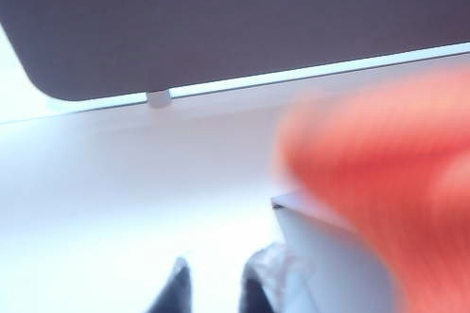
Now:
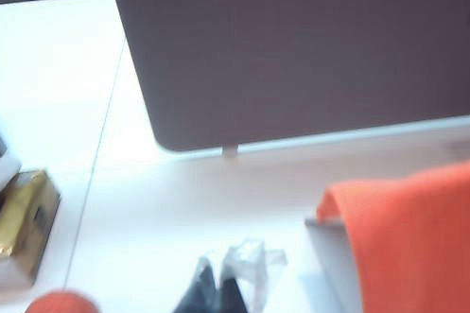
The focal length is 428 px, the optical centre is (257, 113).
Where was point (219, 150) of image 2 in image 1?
[140, 96]
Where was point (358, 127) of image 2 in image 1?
[348, 53]
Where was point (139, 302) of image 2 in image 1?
out of view
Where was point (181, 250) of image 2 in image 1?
[66, 258]
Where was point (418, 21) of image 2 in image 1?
out of view
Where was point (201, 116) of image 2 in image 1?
[100, 38]
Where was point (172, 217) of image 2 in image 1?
[58, 201]
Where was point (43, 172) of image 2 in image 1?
out of view
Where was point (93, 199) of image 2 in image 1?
out of view
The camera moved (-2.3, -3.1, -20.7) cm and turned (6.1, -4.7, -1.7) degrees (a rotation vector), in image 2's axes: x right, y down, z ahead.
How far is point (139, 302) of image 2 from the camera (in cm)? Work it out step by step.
Match in image 1: out of view, so can't triangulate
Estimated depth ≈ 46.1 cm
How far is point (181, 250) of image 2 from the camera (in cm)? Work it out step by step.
Match in image 1: (66, 258)
Lens distortion: small
Without the rotation = (66, 258) rotated by (-6.1, 4.7, 1.7) degrees = (95, 300)
Shift in x = 95 - 181 = -86 px
Pixels from centre = 95 - 257 = -162 px
Depth = (focal length · move right - pixels from centre · move ahead) / shift = (428 · (-2.3) - (-162) · (-20.7)) / (-86) = (-984.4 - 3353.4) / (-86) = -4337.8 / (-86) = 50.4 cm
